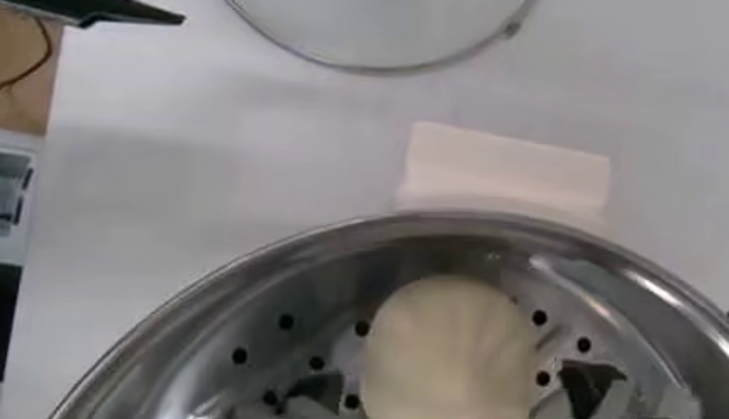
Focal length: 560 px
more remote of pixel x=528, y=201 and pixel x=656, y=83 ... pixel x=656, y=83
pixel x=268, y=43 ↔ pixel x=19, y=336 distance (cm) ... 26.0
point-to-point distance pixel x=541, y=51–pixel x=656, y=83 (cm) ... 9.2
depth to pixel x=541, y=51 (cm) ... 40.5
